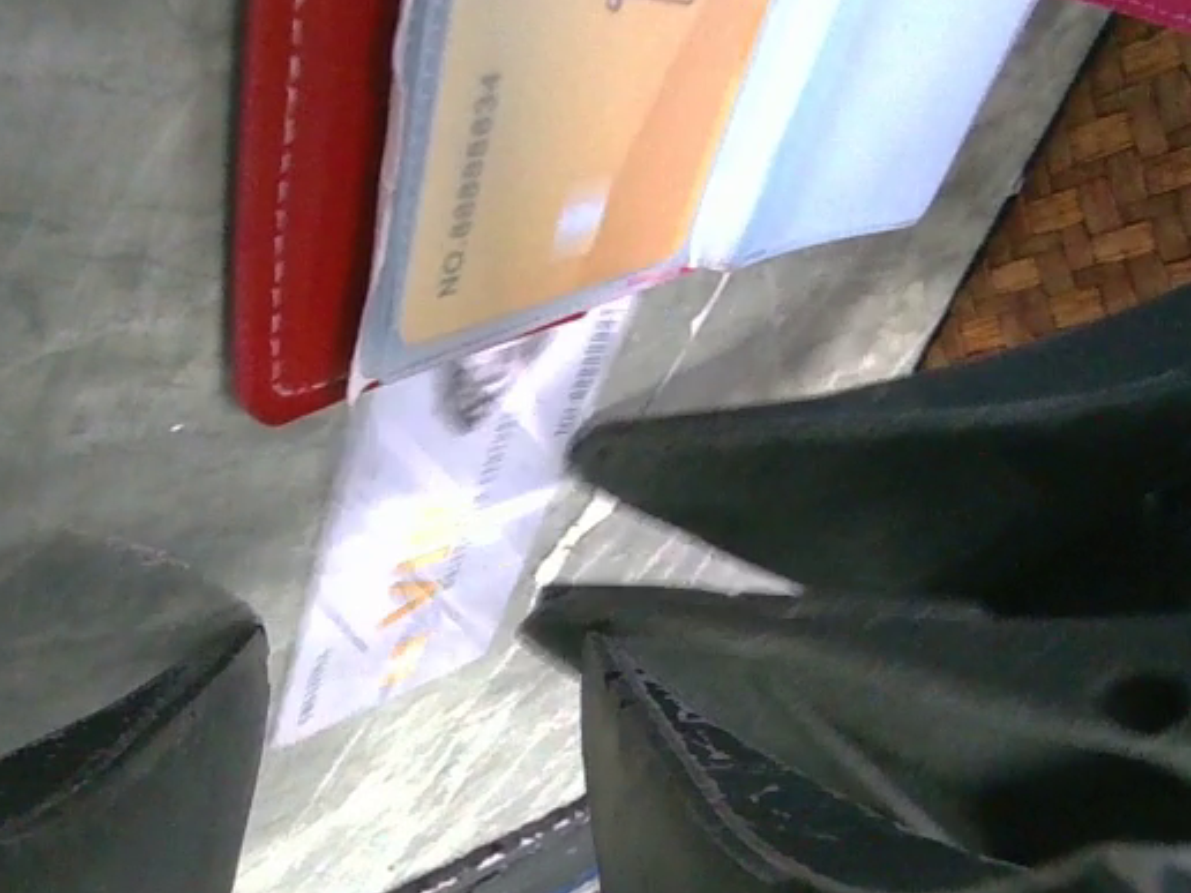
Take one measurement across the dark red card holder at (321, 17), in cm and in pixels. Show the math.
Real size ~ 1.4 cm
Opposite edges: (234, 191), (374, 201)
Apparent size = sqrt((374 - 234)**2 + (201 - 191)**2) = 140 px
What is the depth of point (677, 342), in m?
0.18
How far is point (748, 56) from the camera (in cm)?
12.5
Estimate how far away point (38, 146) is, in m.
0.08
